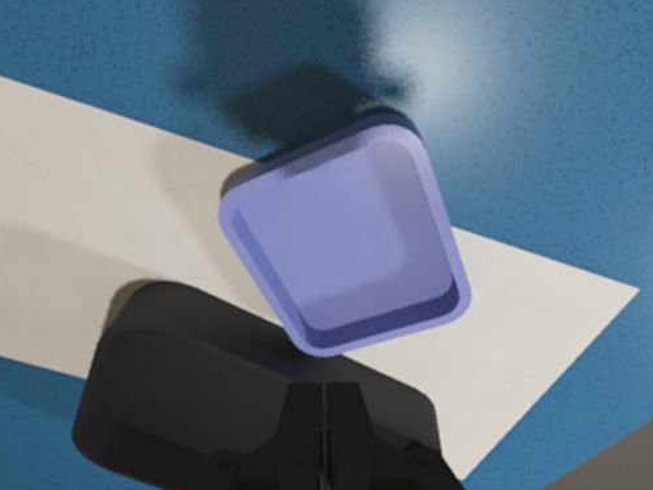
the tray seen at x=349, y=239 horizontal side vs hand: Right
the tray seen at x=211, y=394 left or right of hand: Left
gripper move to the point at x=402, y=131 (L/R, U/D, F/B): Right 4 cm, up 7 cm, forward 14 cm
range to the point at x=237, y=407 from gripper tips: 30 cm
